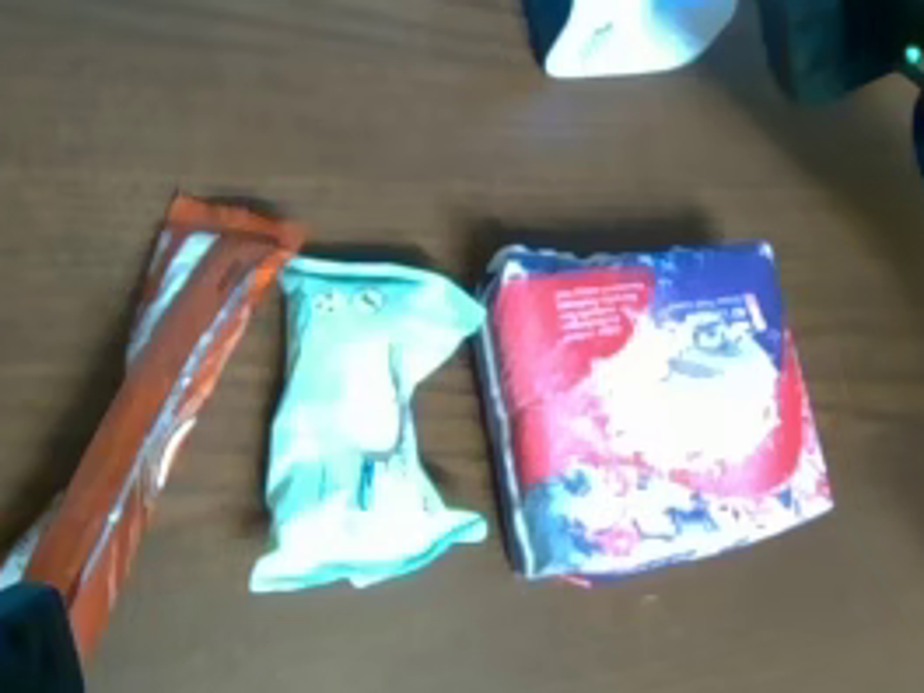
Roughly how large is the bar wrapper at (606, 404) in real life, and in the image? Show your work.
Actual size ≈ 13.0 cm
Edges: (492, 425), (799, 370)
Apparent size = sqrt((799 - 492)^2 + (425 - 370)^2) = 312 px
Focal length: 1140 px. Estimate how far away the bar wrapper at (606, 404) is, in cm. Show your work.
Depth = focal length * actual size / apparent size = 1140 * 13.0 / 312 = 47.5 cm
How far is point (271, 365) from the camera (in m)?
0.432
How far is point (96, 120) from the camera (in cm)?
42.7
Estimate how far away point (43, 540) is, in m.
0.352
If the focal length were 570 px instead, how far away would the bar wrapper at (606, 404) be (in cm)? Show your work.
Depth = focal length * actual size / apparent size = 570 * 13.0 / 312 = 23.8 cm
